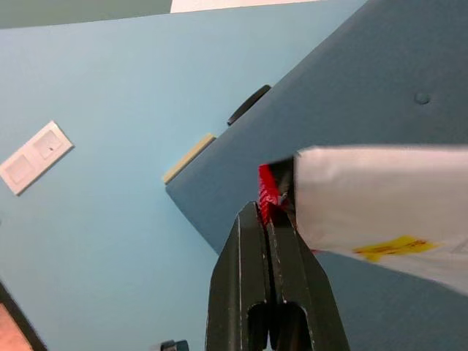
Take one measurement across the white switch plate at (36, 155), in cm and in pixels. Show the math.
Actual size ≈ 17.2 cm
Edge pixels: (5, 183), (63, 133)
Size in the image = √((63 − 5)² + (183 − 133)²) = 77 px
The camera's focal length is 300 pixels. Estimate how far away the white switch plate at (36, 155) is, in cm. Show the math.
Distance from the camera = focal length × actual size / size in the image = 300 × 17.2 / 77 = 67.0 cm
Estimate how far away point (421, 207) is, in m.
0.098
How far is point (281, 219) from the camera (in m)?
0.086
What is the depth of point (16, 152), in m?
0.686
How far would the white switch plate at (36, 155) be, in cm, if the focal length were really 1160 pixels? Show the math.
Distance from the camera = focal length × actual size / size in the image = 1160 × 17.2 / 77 = 259.1 cm
